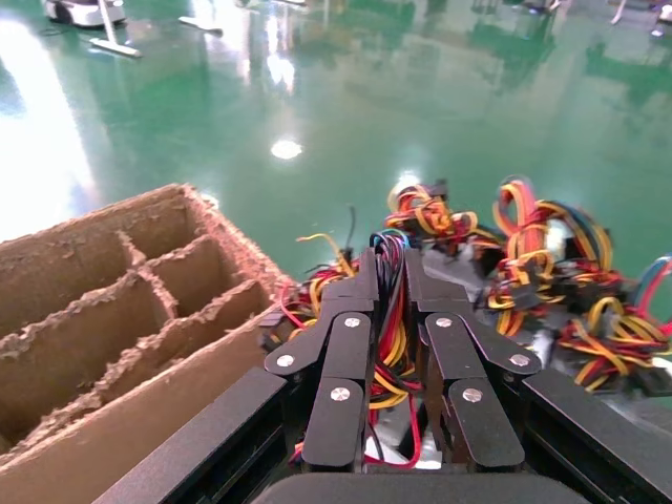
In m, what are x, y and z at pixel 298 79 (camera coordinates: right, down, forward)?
(-0.290, -1.369, 3.661)

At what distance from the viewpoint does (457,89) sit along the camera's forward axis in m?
3.716

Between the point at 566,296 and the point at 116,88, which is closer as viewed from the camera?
the point at 566,296

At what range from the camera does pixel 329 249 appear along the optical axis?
216.4 cm

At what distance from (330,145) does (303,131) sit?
0.234 metres

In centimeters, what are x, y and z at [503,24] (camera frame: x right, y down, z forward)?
(205.6, -278.8, 550.7)

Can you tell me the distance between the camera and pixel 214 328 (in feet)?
1.645

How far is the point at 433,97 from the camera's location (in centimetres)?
355.8

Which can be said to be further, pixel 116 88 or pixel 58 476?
pixel 116 88

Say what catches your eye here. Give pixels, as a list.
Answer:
- wires [392, 315]

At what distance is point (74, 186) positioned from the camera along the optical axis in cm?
248.9

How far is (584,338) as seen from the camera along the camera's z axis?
0.337 m

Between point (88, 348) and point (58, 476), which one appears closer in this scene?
point (58, 476)

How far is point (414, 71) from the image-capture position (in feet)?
13.002

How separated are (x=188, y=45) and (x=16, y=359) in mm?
4252

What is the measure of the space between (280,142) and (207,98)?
0.835 m

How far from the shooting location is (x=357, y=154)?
2813mm

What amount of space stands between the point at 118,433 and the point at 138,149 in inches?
106.20
